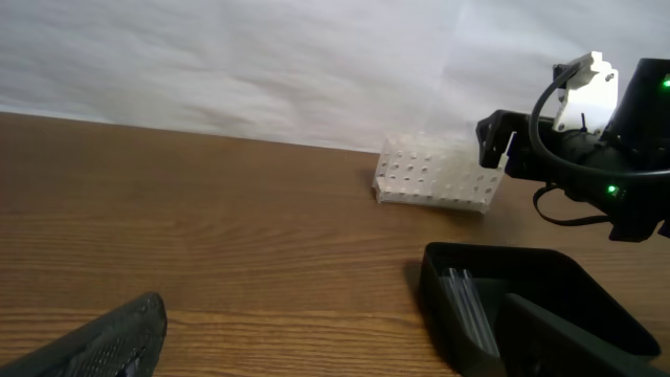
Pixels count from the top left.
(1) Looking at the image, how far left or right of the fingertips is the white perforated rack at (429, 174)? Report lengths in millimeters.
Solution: 123mm to the right
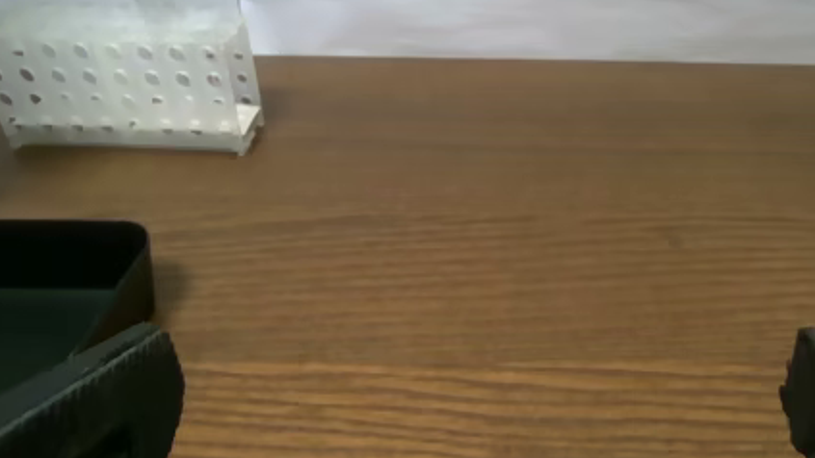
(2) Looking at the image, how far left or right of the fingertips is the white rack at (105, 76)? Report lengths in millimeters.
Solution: 271mm to the left
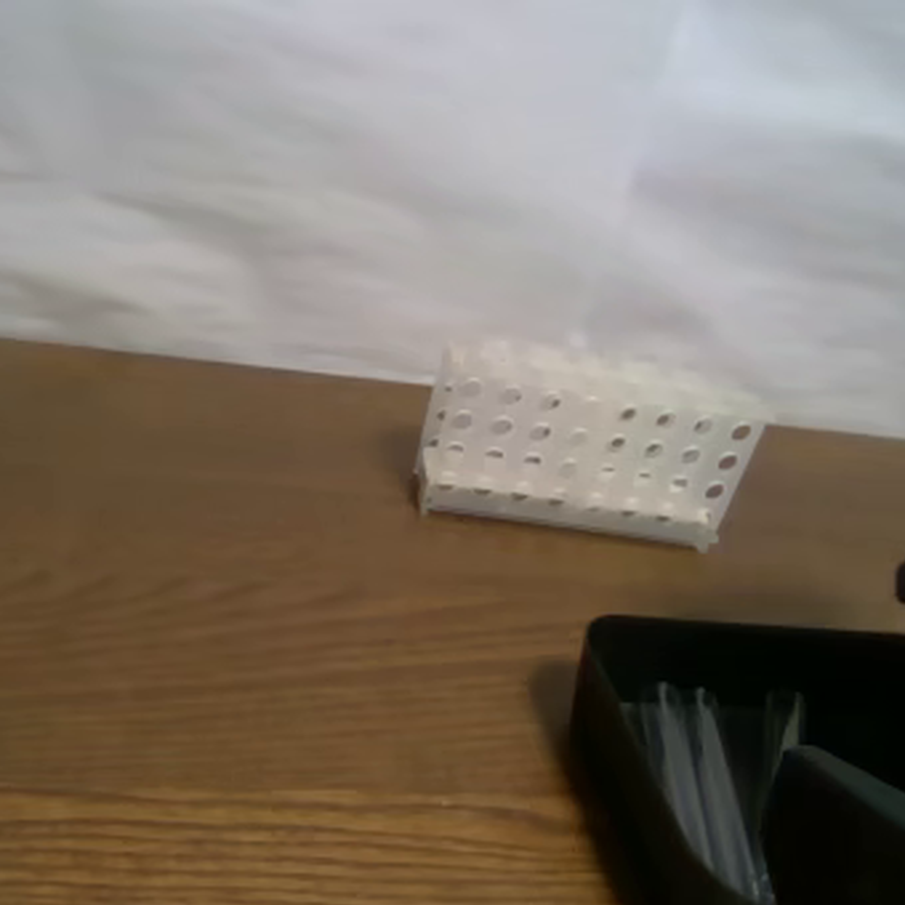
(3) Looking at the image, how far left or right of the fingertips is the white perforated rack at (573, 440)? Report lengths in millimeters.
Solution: 109mm to the right
